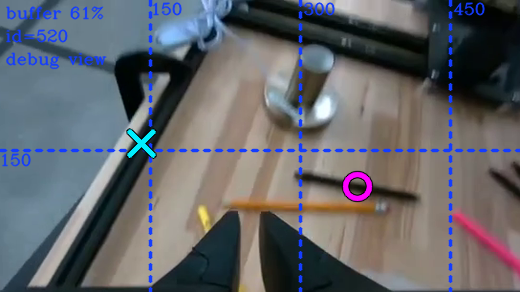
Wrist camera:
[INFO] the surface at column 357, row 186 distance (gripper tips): 287 millimetres
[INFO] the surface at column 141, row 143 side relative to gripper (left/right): left
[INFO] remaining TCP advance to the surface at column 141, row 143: 255 millimetres
